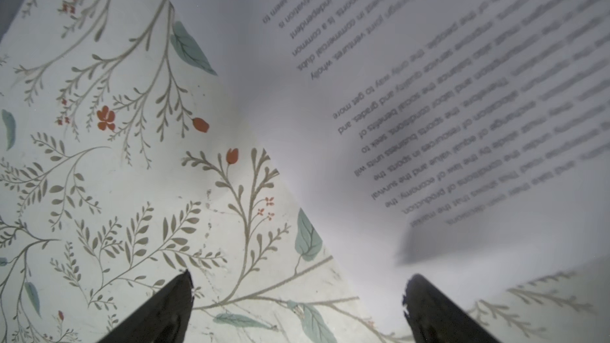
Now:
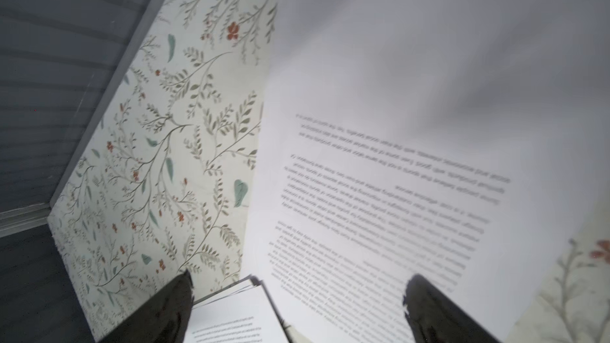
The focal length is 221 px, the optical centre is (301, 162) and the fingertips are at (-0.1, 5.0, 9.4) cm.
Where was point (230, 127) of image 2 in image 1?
[120, 247]
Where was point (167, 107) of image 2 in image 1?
[16, 212]
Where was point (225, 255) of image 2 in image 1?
out of view
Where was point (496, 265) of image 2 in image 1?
out of view
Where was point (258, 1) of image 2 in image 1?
[140, 83]
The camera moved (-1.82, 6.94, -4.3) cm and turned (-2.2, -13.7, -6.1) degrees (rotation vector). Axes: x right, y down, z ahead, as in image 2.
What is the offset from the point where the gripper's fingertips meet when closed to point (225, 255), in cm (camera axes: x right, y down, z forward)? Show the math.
In image 1: out of view, so can't triangulate
Depth ≈ 25.9 cm
Right of the camera ≈ -8.9 cm
Down from the camera ≈ 10.2 cm
Offset = (right, down, depth) − fingertips = (-8.9, 10.2, 25.9) − (-0.1, 5.0, 9.4) = (-8.8, 5.2, 16.5) cm
Between the fingers? no
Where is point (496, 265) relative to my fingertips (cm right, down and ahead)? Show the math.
In image 1: out of view, so can't triangulate
Depth ≈ 13.4 cm
Right of the camera ≈ 11.9 cm
Down from the camera ≈ 5.9 cm
Offset = (right, down, depth) − fingertips = (11.9, 5.9, 13.4) − (-0.1, 5.0, 9.4) = (12.0, 0.9, 4.0) cm
Between the fingers? no
